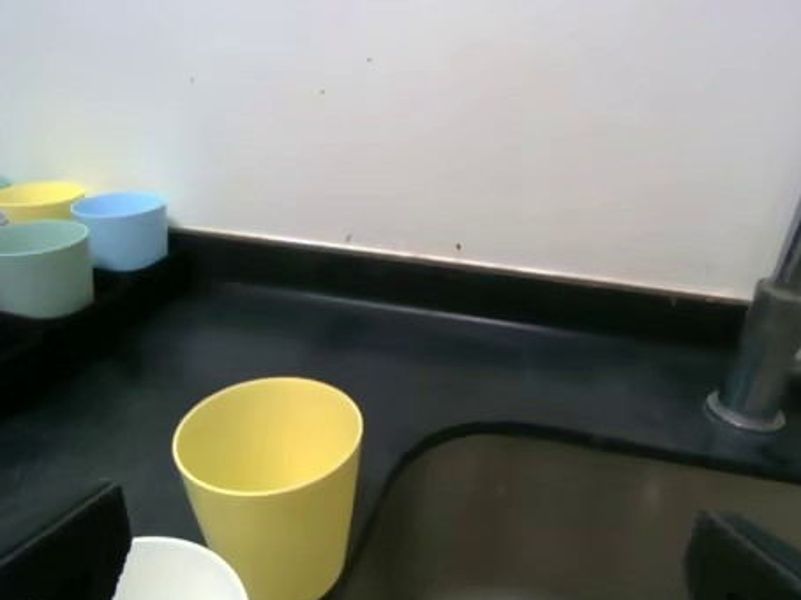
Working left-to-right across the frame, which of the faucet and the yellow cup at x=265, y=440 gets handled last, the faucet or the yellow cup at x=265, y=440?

the faucet

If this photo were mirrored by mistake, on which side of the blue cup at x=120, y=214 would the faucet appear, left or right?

left

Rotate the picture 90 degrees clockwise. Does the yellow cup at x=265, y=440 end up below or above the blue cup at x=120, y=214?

below

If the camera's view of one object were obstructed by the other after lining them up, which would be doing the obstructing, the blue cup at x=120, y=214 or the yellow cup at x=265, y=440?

the yellow cup

